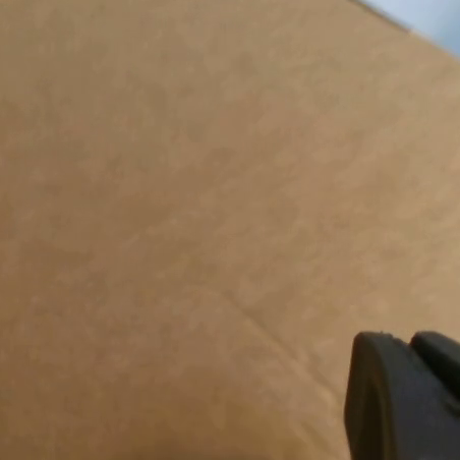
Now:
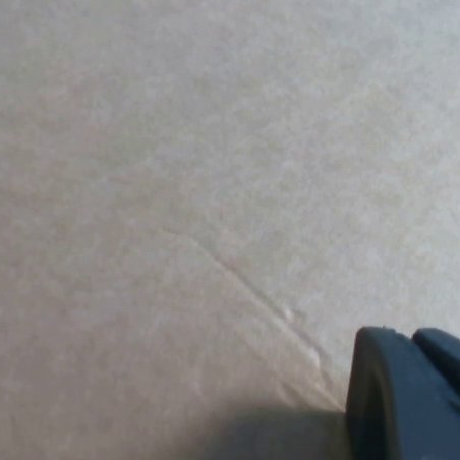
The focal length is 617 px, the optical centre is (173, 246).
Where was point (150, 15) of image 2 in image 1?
[175, 96]
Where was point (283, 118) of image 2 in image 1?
[295, 182]
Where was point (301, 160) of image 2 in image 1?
[313, 218]
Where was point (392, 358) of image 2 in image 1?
on the gripper
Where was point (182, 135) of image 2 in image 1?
[204, 199]
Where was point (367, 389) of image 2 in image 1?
on the gripper
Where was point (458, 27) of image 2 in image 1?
[459, 97]
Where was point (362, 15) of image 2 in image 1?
[368, 90]
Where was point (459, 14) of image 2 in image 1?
out of view
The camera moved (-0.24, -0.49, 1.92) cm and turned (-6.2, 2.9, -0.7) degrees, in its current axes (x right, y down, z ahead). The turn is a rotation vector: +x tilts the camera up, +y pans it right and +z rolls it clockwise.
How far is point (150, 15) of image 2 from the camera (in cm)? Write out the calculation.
Same point in image 1: (175, 96)
Lens distortion: small
Without the rotation = (175, 96) rotated by (6.2, -2.9, 0.7) degrees = (146, 23)
Disparity in y = 23 - 15 = 8 px, too small to triangulate
Depth ≈ 21.3 cm
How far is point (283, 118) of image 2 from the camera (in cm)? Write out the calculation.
Same point in image 1: (295, 182)
Lens distortion: small
Without the rotation = (295, 182) rotated by (6.2, -2.9, 0.7) degrees = (266, 116)
Disparity in x = 266 - 283 = -17 px
Pixels from centre = 266 - 173 = 93 px
Depth = (focal length × move right - pixels from centre × move ahead) / disparity = (617 × (-0.24) - 93 × 1.92) / (-17) = (-148.08 - 178.56) / (-17) = -326.64 / (-17) = 19.2 cm
